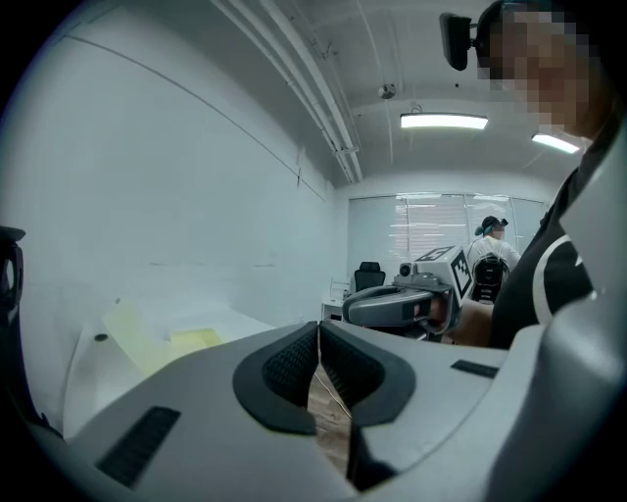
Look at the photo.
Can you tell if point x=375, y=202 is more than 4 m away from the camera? No
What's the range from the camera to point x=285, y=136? About 1.5 m
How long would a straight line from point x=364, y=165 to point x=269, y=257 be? About 2.7 m
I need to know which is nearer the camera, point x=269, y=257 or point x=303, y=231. Point x=269, y=257
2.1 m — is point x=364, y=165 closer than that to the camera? No
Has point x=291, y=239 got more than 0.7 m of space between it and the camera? Yes
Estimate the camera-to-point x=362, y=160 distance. About 2.7 m
